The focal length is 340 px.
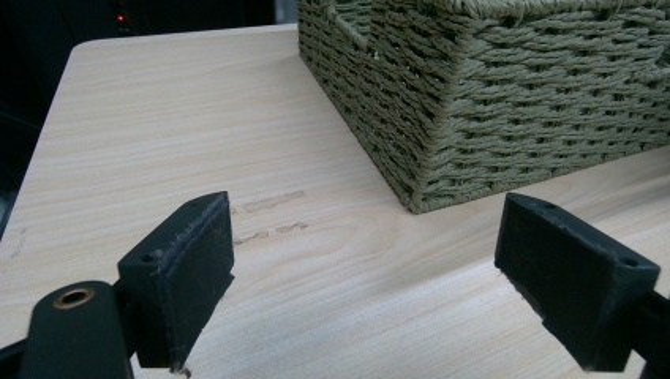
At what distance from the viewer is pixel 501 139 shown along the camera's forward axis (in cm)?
20.8

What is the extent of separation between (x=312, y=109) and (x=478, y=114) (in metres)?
0.159

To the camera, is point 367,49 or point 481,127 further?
point 367,49

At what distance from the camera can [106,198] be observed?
226 millimetres

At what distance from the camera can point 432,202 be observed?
0.728ft

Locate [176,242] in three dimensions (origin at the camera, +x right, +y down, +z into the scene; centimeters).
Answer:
(-3.4, 1.1, 7.3)

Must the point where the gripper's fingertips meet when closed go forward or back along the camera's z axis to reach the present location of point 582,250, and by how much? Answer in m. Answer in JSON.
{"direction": "back", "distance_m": 0.037}

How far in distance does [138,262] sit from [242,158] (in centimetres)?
19.9

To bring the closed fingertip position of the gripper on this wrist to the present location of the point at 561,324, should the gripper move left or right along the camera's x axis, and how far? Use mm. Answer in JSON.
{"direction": "right", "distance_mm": 45}

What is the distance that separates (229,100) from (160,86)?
74 millimetres

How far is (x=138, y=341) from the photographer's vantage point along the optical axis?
6.9 centimetres

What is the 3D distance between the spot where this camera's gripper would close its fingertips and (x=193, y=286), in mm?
57

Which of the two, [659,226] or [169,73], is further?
[169,73]

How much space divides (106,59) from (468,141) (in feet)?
1.236

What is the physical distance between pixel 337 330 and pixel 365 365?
21 millimetres

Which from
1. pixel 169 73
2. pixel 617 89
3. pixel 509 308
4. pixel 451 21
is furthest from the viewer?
pixel 169 73

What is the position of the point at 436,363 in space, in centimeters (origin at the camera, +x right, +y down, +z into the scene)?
(4.8, 8.2, 16.1)

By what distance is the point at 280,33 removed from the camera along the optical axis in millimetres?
429

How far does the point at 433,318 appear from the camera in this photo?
0.580 feet

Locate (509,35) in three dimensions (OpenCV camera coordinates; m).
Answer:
(0.084, -0.074, 0.164)

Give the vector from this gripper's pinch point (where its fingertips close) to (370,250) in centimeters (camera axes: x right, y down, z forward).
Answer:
(1.1, 2.9, 9.2)

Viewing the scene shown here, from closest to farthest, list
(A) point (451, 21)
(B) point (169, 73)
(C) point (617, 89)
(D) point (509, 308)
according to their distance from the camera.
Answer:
(A) point (451, 21), (D) point (509, 308), (C) point (617, 89), (B) point (169, 73)

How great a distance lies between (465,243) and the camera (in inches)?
8.28

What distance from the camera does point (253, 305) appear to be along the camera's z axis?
0.178 m

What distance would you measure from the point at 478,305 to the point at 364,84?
0.164 meters

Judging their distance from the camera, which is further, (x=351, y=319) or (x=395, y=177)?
(x=395, y=177)

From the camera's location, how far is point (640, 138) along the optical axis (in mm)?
264
